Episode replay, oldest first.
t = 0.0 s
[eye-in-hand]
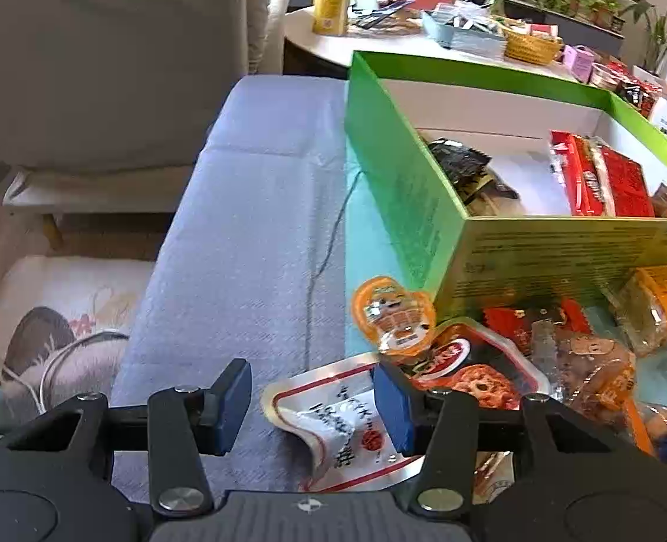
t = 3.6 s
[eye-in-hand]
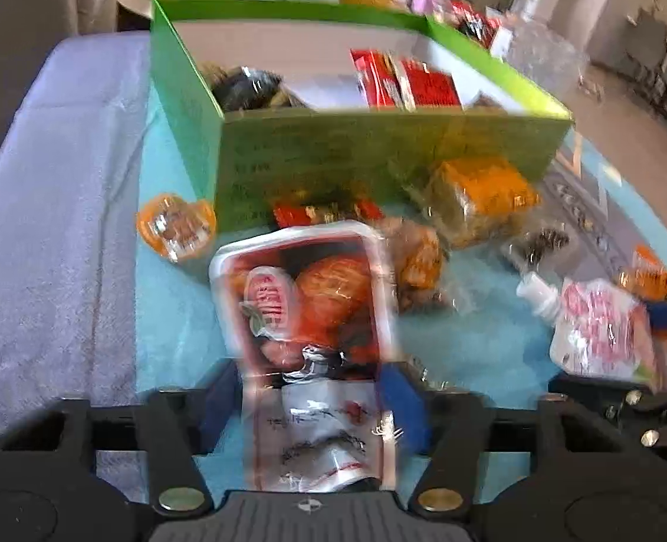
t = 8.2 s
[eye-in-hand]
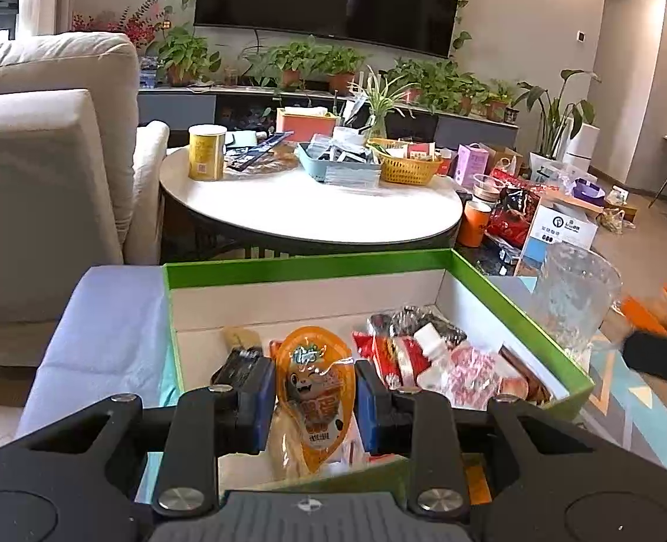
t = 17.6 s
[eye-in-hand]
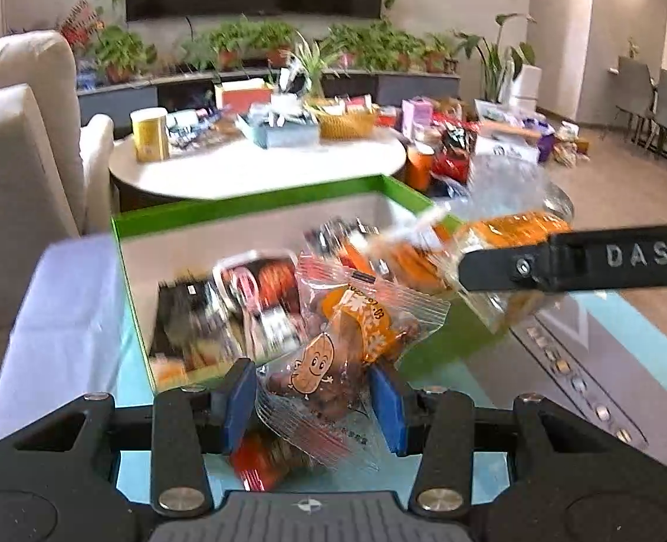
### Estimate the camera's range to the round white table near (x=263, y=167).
932 millimetres

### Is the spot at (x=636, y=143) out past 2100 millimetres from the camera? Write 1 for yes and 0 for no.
1

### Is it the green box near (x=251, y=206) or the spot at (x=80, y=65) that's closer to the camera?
the green box near (x=251, y=206)

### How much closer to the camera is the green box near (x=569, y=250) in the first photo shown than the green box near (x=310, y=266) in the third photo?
188 millimetres

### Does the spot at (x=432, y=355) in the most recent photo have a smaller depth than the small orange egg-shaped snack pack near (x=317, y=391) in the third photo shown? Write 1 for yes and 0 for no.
0

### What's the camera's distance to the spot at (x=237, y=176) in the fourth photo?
880 millimetres

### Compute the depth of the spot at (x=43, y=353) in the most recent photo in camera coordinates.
293 millimetres

